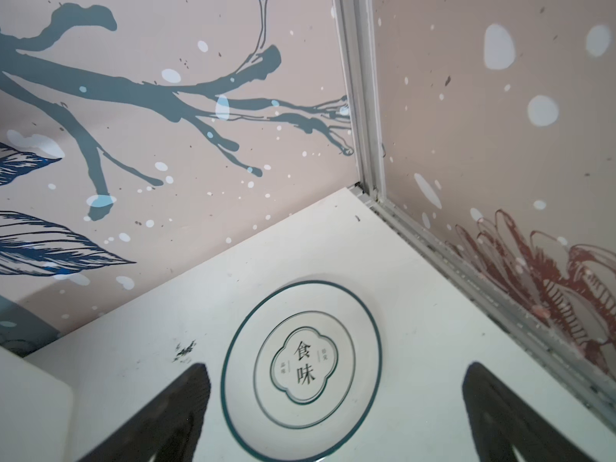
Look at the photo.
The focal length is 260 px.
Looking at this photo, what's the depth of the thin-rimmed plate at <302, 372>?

29.3 cm.

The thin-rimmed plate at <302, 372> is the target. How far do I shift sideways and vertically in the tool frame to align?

3.6 cm to the left, then 18.1 cm down.

